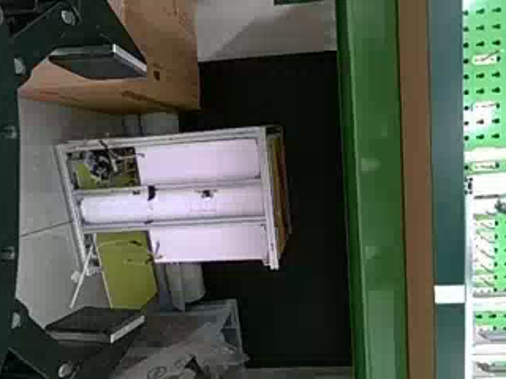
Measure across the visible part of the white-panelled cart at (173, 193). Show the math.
True span ≈ 33.3 cm
Endpoints: (169, 136), (179, 262)
Span in the image = √((179 - 169)² + (262 - 136)²) = 126 px
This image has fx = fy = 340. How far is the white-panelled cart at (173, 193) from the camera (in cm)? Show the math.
Depth = focal length × true span / span in the image = 340 × 33.3 / 126 = 89.9 cm
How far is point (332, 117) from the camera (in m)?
1.214
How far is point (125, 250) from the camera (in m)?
0.917
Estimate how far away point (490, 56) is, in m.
1.104
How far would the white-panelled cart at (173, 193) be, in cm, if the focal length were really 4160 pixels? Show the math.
Depth = focal length × true span / span in the image = 4160 × 33.3 / 126 = 1099.4 cm
